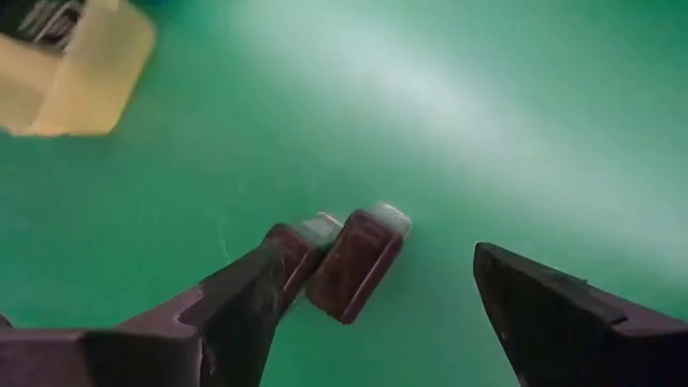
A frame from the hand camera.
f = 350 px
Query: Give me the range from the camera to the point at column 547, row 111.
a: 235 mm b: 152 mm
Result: a
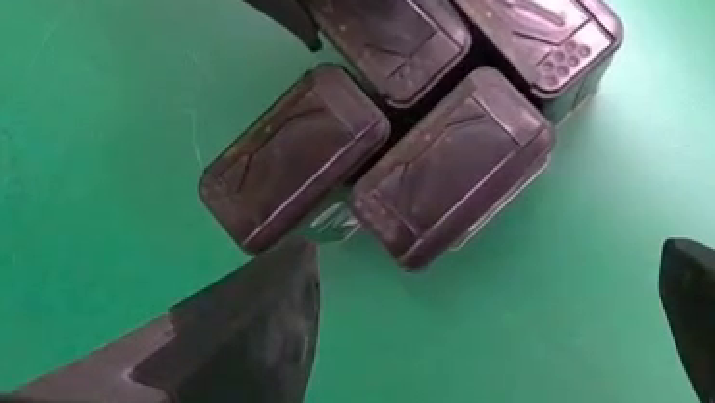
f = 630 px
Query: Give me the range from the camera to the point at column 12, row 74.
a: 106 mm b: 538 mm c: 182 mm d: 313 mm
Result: d
